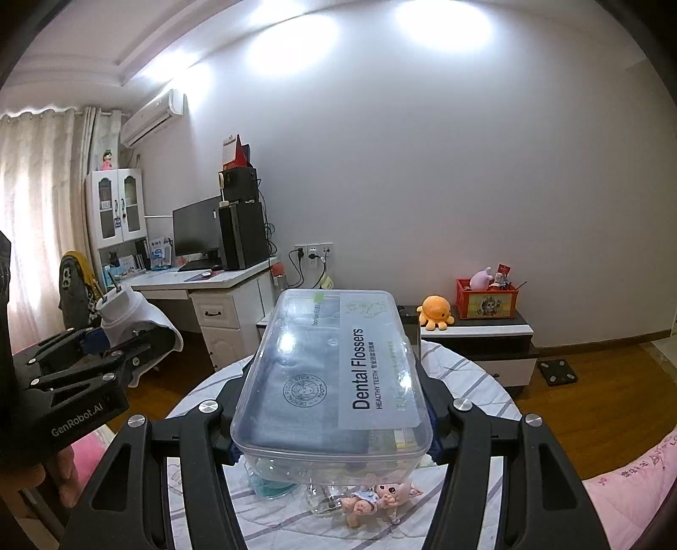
> Let me know whether the spot at pixel x=452, y=118 is farther from the camera than 100 in. Reply YES or NO.
NO
> I'm wondering how far the spot at pixel x=452, y=118 is from the spot at pixel x=331, y=414.
62.3 in
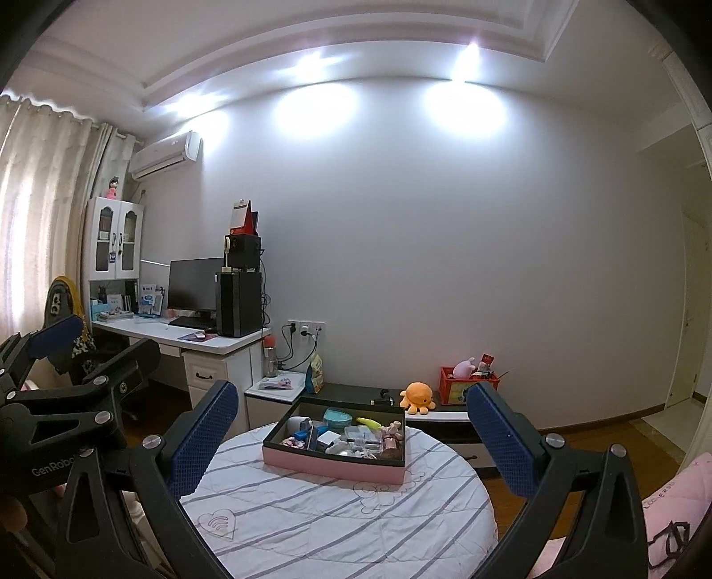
> Let me know whether the spot at pixel x=559, y=194 is farther from the camera than 110 in. Reply YES or NO.
NO
> I'm wondering how far the spot at pixel x=451, y=79 is from the spot at pixel x=329, y=328.
78.6 in
